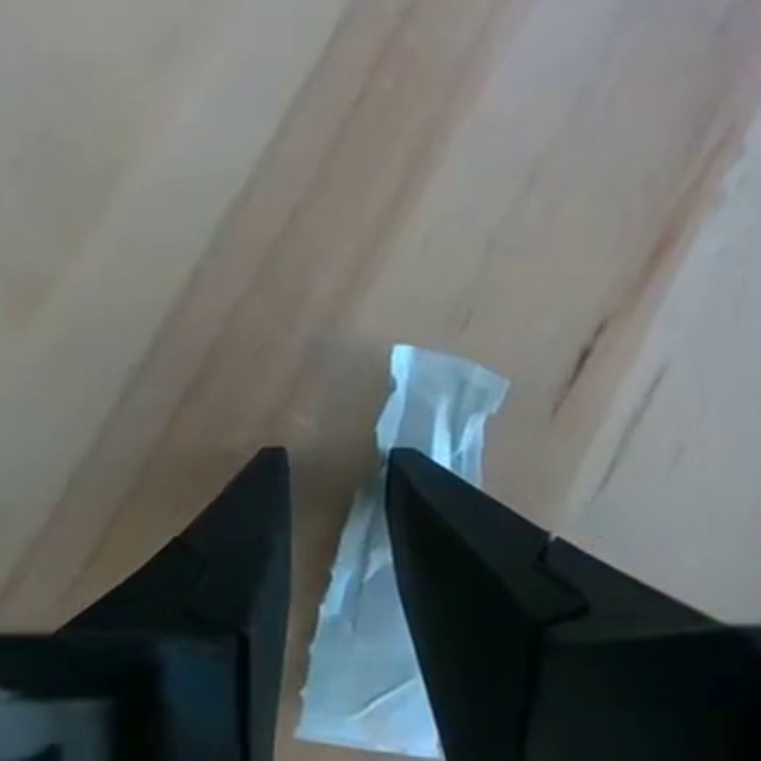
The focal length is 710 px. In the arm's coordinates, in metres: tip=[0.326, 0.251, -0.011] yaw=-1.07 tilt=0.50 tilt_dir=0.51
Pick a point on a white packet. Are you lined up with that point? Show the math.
White packet: pixel (364, 632)
Going straight down, the gripper lands at: (358, 490)
Error right in the image ≈ 0.001 m
Error up in the image ≈ -0.020 m
Image right, in the arm's axes = (cos(yaw), sin(yaw)) = (cos(-1.07), sin(-1.07)) = (0.480, -0.877)
Image up, in the arm's axes = (-sin(yaw), cos(yaw)) = (0.877, 0.480)
Move = error right × image right + error up × image up = 0.001 × (0.480, -0.877) + (-0.020) × (0.877, 0.480) = (-0.017, -0.010) m
Target = tip + move = (0.326, 0.251) + (-0.017, -0.010) = (0.309, 0.241) m
Distance to move = √((-0.017)² + (-0.010)²) = 0.01972 m
Lined up (within 0.02 m)? 0.01972 < 0.02, so yes
